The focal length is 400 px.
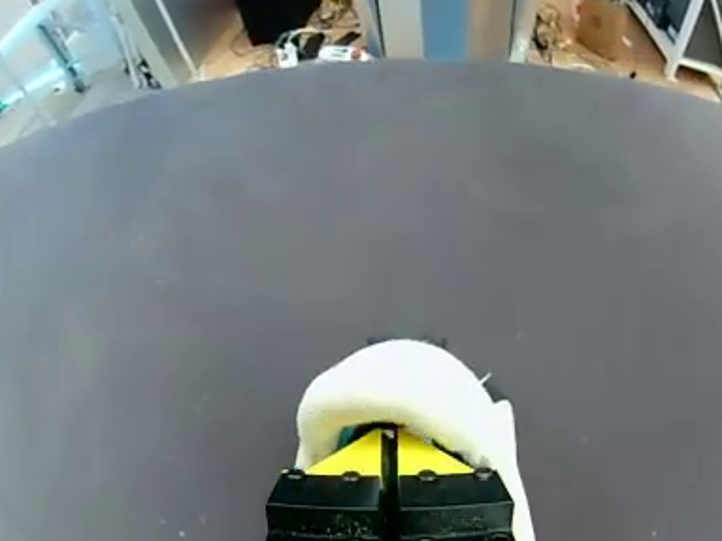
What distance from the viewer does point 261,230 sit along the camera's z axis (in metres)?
0.260

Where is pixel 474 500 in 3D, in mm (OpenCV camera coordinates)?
(24, 49, 73)

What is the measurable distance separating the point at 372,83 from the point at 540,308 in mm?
227

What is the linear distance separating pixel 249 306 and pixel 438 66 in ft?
0.823

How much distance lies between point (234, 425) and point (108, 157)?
1.019 feet

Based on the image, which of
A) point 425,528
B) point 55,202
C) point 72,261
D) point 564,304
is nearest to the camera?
point 425,528

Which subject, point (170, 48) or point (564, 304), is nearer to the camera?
point (564, 304)

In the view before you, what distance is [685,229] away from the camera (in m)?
0.207

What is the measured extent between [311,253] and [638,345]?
203mm

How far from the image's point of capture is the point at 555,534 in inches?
5.89

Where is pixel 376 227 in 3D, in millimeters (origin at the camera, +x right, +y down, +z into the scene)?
(9, -27, 246)

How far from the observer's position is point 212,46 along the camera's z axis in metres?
1.716

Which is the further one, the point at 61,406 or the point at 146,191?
the point at 146,191

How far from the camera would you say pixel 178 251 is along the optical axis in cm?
26.6

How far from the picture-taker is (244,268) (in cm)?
24.9

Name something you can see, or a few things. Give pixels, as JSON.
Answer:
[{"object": "shoe", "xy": [404, 381]}]

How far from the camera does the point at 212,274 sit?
0.252 meters

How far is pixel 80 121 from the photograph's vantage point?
1.310ft
